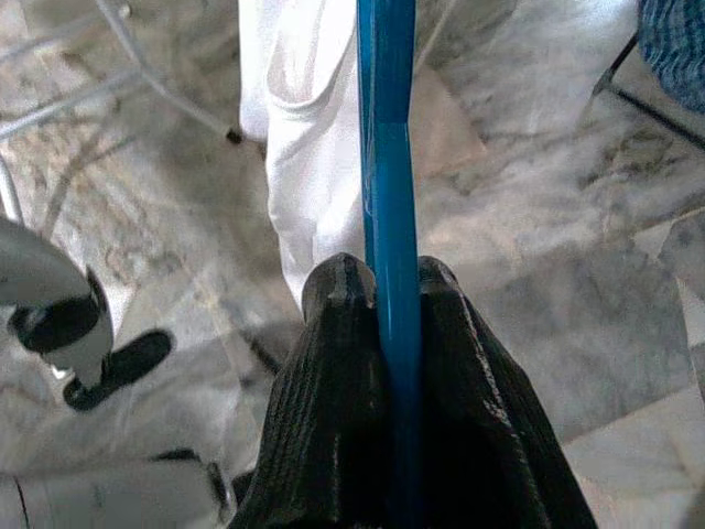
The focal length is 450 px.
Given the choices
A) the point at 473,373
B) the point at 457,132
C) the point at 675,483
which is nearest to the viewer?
the point at 473,373

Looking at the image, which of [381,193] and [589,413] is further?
[589,413]

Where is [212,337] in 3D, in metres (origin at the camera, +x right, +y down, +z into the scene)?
(-0.252, 0.136, 0.805)

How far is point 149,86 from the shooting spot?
3.397 ft

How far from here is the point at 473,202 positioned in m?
0.930

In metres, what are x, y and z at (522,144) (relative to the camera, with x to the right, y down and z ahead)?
(0.381, -0.262, 0.989)

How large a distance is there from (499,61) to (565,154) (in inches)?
11.78

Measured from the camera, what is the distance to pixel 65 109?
1000 mm

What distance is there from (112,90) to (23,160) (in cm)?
24.6

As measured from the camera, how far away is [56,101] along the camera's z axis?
1018 mm

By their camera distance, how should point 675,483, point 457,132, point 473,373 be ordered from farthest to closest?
point 457,132, point 675,483, point 473,373

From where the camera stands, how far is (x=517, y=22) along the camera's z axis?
1.142 metres

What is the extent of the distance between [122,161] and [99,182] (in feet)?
0.213

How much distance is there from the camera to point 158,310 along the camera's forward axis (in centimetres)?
82.4

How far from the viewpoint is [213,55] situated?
3.520ft

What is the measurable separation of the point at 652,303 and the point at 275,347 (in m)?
0.712

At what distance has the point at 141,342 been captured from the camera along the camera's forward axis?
0.788m

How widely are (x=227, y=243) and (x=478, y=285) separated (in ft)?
1.627

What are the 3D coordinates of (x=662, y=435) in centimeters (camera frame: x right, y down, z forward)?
(52.2, 29.0, 74.7)

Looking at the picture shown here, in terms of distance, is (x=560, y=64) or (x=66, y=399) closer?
(x=66, y=399)

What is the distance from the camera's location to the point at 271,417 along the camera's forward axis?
0.198ft

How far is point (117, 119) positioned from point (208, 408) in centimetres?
67.9

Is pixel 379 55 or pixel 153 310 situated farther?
pixel 153 310
